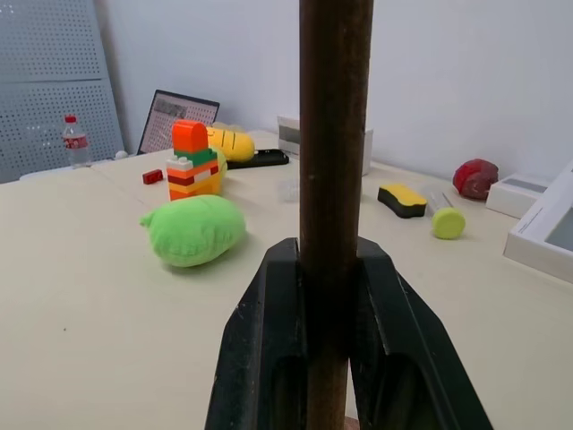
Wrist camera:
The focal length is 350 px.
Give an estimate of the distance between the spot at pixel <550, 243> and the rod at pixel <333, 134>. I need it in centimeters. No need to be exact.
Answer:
My estimate is 38 cm.
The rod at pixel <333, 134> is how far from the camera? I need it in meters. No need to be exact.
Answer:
I'd say 0.07 m.
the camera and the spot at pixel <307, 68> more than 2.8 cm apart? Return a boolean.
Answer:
true
